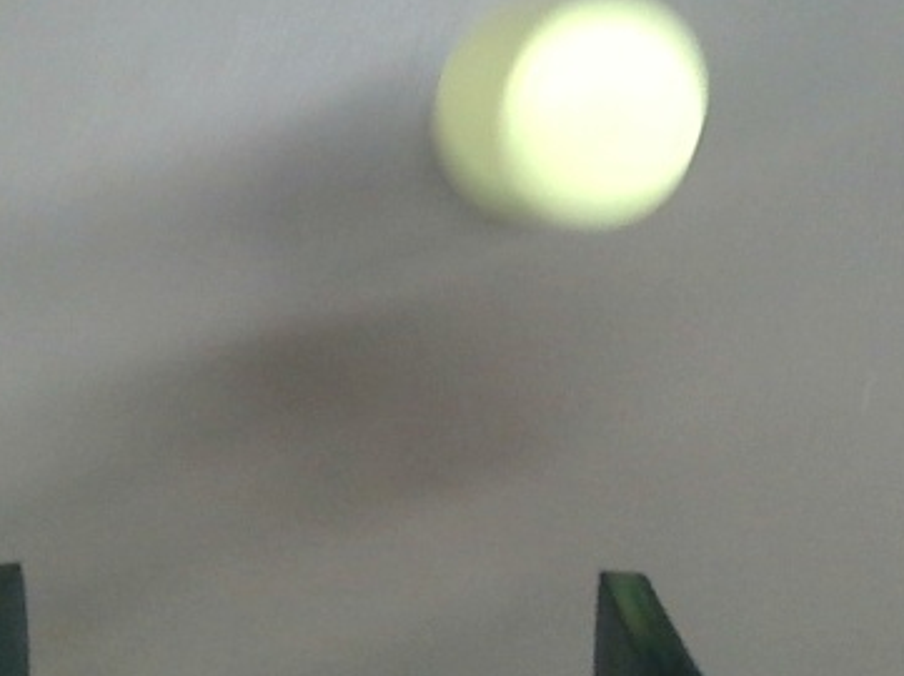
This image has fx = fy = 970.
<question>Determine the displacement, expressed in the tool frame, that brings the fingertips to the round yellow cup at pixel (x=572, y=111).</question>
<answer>0.062 meters to the right, 0.082 meters up, 0.104 meters forward</answer>
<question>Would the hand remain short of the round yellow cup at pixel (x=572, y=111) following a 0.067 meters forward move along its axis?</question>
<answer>yes</answer>
